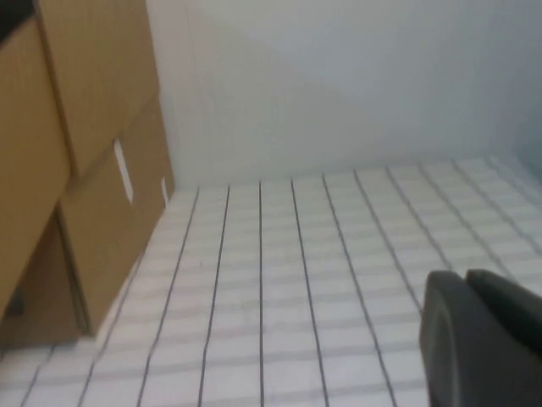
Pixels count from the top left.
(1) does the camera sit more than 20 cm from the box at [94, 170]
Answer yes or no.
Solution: Yes
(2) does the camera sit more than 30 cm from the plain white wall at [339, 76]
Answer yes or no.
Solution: Yes
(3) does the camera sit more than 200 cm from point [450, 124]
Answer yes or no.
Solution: No
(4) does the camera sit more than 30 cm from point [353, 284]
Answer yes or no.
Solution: Yes
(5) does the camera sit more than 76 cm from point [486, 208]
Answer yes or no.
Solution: No
